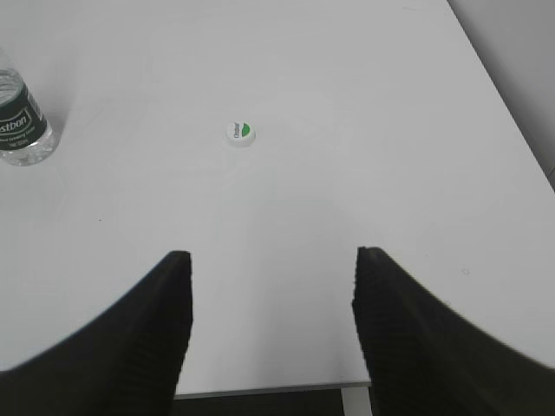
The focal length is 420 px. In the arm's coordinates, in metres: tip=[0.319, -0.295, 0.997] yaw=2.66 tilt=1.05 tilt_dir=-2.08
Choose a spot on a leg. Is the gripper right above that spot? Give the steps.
Leg: pixel (355, 401)
Going straight down, the gripper lands at: (254, 415)
Error right in the picture ~ 0.078 m
Error up in the picture ~ 0.010 m
Picture right, in the arm's axes = (cos(yaw), sin(yaw)) = (cos(2.66), sin(2.66)) = (-0.886, 0.463)
Picture up, in the arm's axes = (-sin(yaw), cos(yaw)) = (-0.463, -0.886)
Move = error right * picture right + error up * picture up = 0.078 * (-0.886, 0.463) + 0.010 * (-0.463, -0.886) = (-0.074, 0.027) m
Target = tip + move = (0.319, -0.295) + (-0.074, 0.027) = (0.245, -0.268) m
Distance to move = sqrt((-0.074)**2 + 0.027**2) = 0.079 m
Lined up (within 0.02 m)? 0.079 >= 0.02, so no
